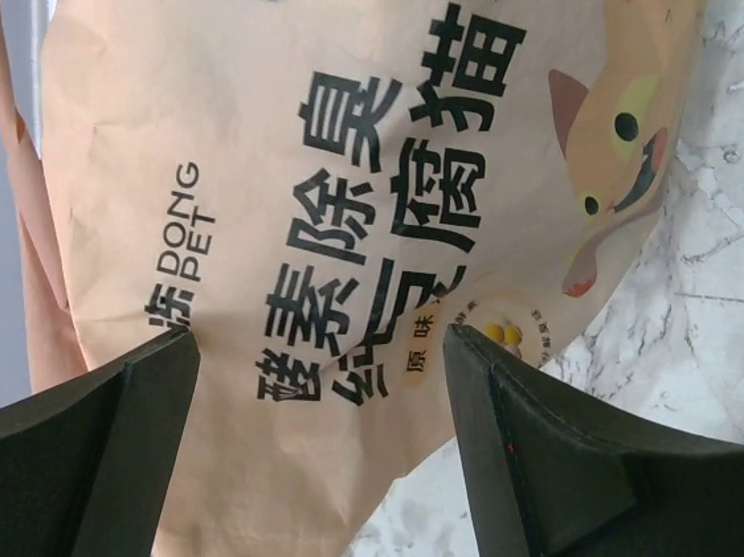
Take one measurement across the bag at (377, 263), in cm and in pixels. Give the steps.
True size ≈ 19.8 cm
Edge pixels: (62, 263), (629, 263)
Apparent size = 629 − 62 = 567 px
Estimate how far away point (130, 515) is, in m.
0.10
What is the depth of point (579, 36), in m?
0.14
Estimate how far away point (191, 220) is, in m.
0.14
